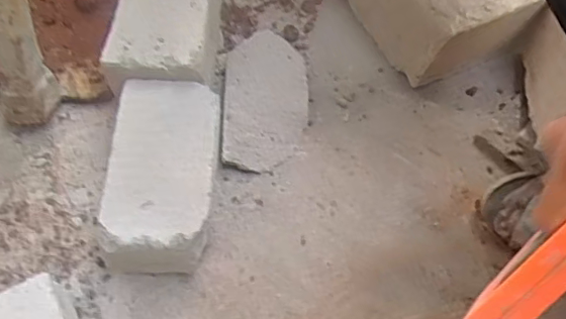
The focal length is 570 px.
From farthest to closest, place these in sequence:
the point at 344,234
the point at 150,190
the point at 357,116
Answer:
1. the point at 357,116
2. the point at 344,234
3. the point at 150,190

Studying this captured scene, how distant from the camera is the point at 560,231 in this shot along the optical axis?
27.4 centimetres

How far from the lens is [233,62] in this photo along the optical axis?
69.9cm

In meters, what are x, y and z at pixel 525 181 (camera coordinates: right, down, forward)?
(0.273, 0.025, 0.645)

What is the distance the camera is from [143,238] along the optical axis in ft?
1.746

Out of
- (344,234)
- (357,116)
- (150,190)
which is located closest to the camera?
(150,190)

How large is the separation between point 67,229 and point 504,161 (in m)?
0.503

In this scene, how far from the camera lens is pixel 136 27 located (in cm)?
61.8

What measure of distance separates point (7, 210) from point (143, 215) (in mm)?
188

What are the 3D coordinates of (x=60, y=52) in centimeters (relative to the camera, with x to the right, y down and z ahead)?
(-28.5, -13.6, 72.9)

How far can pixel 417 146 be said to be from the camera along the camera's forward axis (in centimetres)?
69.6

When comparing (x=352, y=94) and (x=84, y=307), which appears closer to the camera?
(x=84, y=307)

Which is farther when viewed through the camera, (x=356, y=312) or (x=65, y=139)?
(x=65, y=139)

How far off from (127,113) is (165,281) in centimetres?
18.1

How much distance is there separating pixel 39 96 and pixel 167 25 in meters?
0.166

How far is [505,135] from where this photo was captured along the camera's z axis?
27.11 inches

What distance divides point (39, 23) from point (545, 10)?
65.1 centimetres

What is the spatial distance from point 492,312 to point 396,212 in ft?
1.197

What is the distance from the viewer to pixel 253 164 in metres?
0.661

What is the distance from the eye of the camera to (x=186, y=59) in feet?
1.992

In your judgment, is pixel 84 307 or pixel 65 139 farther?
pixel 65 139

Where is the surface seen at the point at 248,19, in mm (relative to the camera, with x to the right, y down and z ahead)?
(-47, -190, 773)

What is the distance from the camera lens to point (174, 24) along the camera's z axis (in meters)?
0.624
